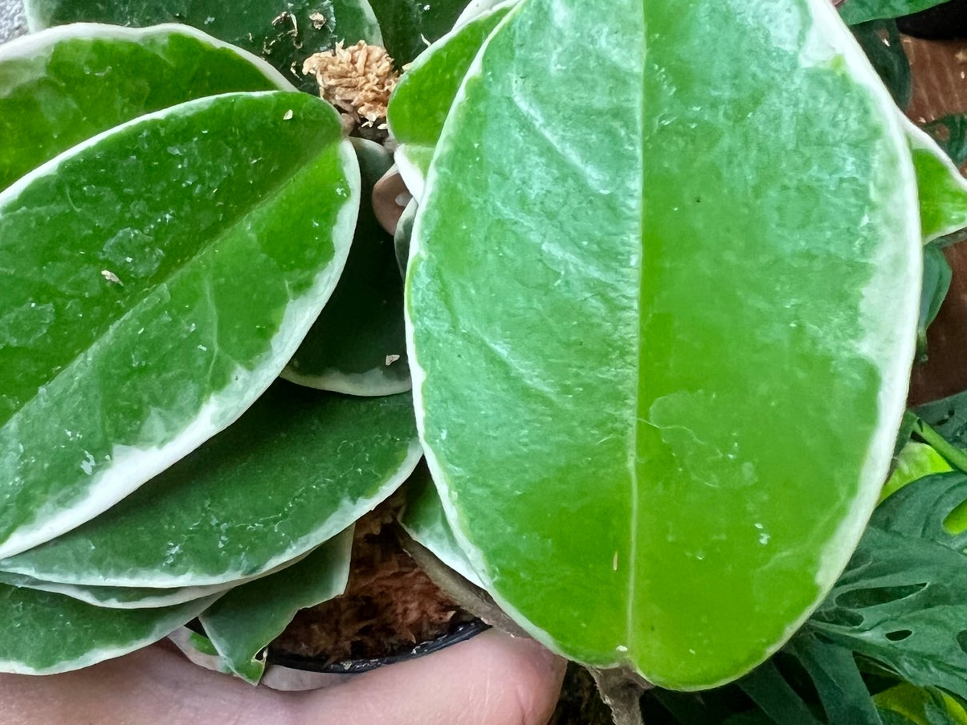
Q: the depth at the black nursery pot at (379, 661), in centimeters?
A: About 28.4 centimeters
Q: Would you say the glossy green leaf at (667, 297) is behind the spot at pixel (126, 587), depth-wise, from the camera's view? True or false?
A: False
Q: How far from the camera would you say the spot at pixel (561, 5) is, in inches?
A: About 7.2 inches
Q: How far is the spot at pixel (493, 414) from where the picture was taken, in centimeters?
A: About 18.4 centimeters
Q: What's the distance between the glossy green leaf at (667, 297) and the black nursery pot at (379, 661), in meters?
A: About 0.138 meters
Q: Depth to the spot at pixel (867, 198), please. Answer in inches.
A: About 6.7 inches
